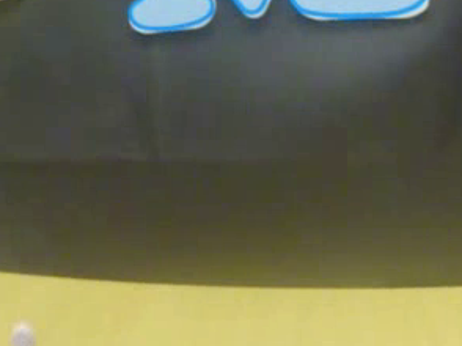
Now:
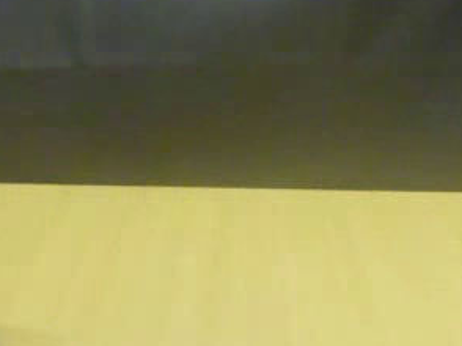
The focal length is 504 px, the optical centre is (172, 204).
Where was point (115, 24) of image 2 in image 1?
[192, 111]
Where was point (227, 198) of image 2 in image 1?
[310, 298]
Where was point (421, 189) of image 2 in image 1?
out of view
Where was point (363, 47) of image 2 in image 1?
[454, 136]
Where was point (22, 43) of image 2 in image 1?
[92, 128]
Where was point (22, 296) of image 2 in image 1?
out of view
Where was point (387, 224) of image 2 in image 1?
out of view
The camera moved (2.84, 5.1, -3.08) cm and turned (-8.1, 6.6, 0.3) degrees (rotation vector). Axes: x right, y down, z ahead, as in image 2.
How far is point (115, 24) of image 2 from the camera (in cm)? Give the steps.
Same point in image 1: (192, 111)
Lens distortion: too large to triangulate
Depth ~ 61.0 cm
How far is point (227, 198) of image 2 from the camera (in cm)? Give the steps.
Same point in image 1: (310, 298)
Lens distortion: too large to triangulate
Depth ~ 63.9 cm
